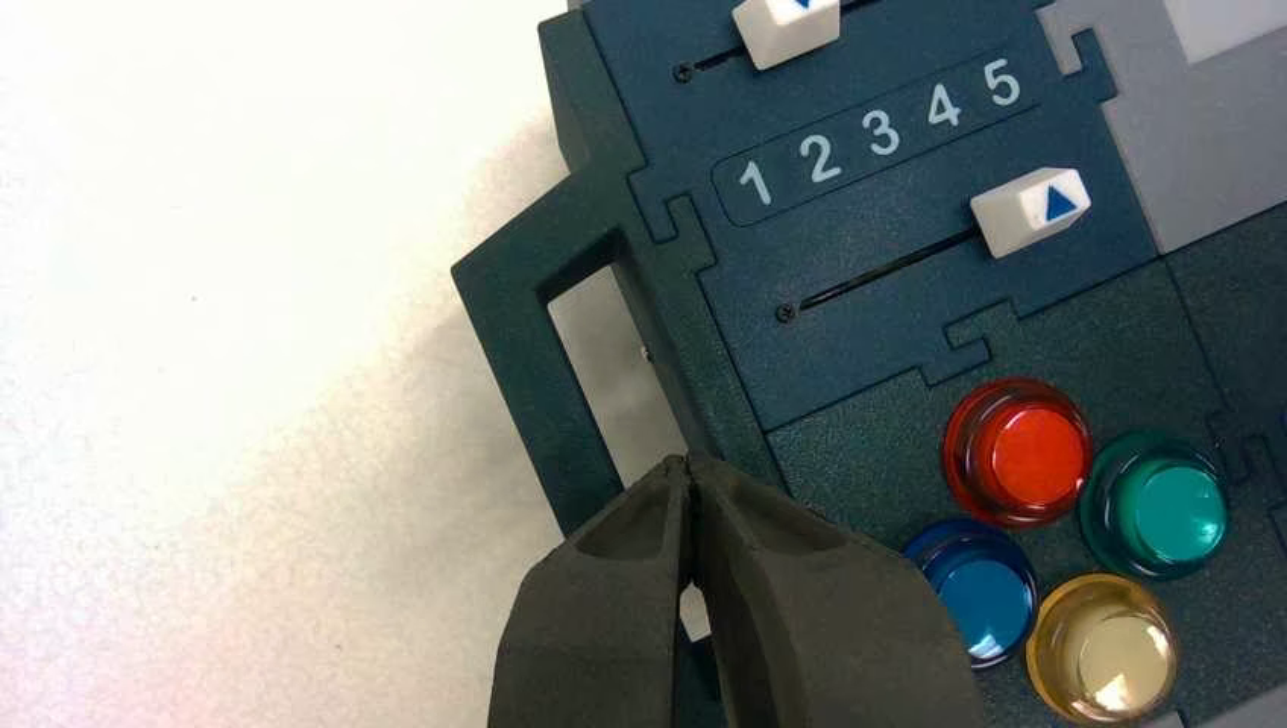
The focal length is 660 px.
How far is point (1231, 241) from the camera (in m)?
0.15
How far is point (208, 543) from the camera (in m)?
0.21
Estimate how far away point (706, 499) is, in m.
0.12
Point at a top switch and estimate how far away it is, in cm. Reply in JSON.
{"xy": [806, 34], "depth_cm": 13.1}
